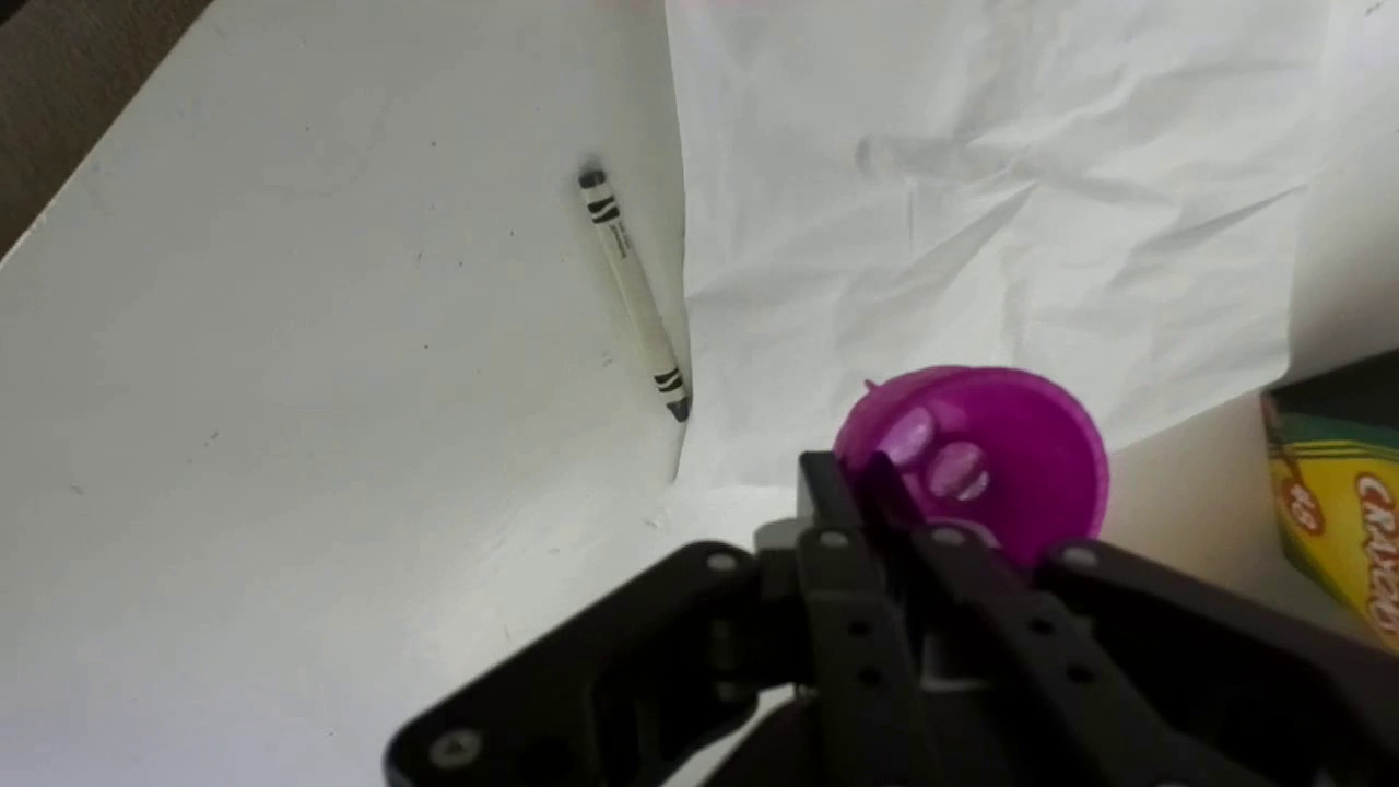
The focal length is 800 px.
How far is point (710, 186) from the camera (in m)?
0.248
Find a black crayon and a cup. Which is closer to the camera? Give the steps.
Black crayon: at (633, 296), depth ≈ 26.5 cm
Cup: at (1033, 449), depth ≈ 18.5 cm
Compare the depths: 18.5 < 26.5
Closer to the camera: cup
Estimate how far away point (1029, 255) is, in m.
0.258
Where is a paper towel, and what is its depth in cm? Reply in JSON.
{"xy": [985, 220], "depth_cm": 25.4}
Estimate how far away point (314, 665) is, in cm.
32.9
